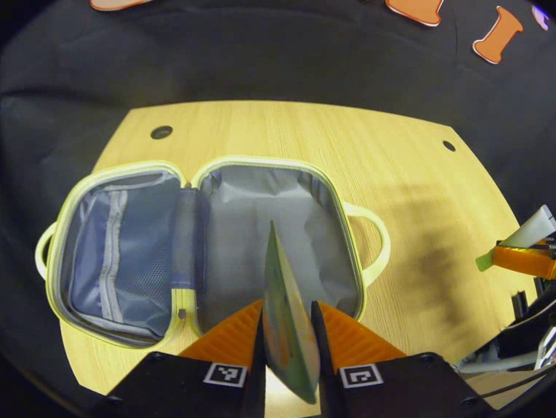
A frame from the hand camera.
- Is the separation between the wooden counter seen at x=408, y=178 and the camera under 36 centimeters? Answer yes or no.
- No.
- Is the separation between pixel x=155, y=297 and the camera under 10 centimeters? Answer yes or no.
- No.
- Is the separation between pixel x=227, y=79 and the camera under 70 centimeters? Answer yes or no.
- Yes.
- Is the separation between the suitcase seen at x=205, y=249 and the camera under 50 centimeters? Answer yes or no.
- Yes.
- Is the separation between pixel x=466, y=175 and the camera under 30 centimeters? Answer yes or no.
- No.
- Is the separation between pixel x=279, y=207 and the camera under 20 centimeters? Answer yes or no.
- No.
